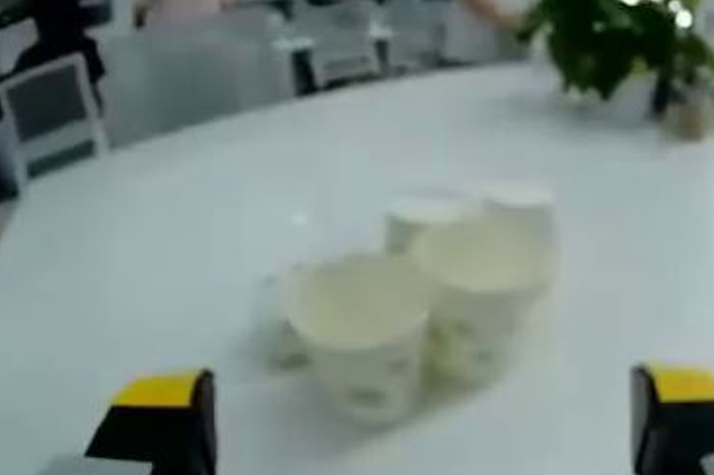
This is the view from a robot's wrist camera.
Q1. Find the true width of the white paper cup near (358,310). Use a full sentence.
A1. The white paper cup near (358,310) is roughly 5.9 cm across.

